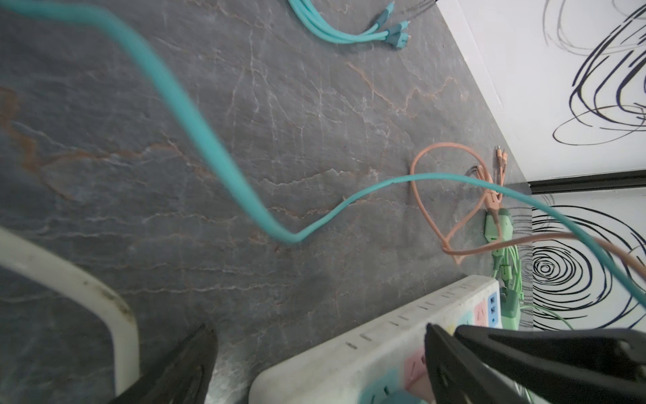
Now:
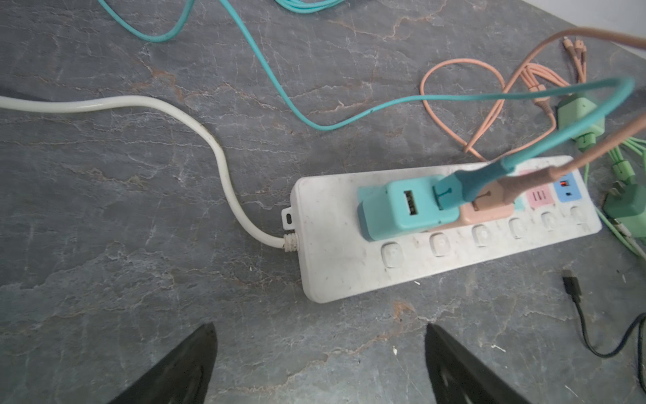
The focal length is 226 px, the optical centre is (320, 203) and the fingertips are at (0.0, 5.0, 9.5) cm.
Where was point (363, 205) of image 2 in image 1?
out of view
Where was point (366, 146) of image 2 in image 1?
[362, 264]
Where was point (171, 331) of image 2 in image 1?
out of view
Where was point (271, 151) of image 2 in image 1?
[240, 287]
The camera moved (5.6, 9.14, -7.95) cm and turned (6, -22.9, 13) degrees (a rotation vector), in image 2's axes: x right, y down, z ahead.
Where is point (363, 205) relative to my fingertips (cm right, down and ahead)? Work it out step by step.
Same point in image 1: out of view, so can't triangulate
Depth ~ 14.7 cm
Right of the camera = (x - centre x) * depth / focal length = (363 - 320) * 14.7 / 226 = 2.8 cm
Down from the camera = (y - centre y) * depth / focal length = (205 - 203) * 14.7 / 226 = 0.1 cm
Offset = (right, down, depth) - fingertips = (2.8, 0.1, 14.7) - (0.0, 5.0, 9.5) = (2.8, -4.9, 5.2) cm
If I closed now, would that point be between the fingertips? no
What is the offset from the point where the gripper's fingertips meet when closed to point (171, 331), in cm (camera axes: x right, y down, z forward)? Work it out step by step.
Same point in image 1: out of view, so can't triangulate
Depth ~ 14.1 cm
Right of the camera ~ -9.3 cm
Down from the camera ~ 7.5 cm
Offset = (right, down, depth) - fingertips = (-9.3, 7.5, 14.1) - (0.0, 5.0, 9.5) = (-9.3, 2.5, 4.6) cm
If I closed now, would that point be between the fingertips? no
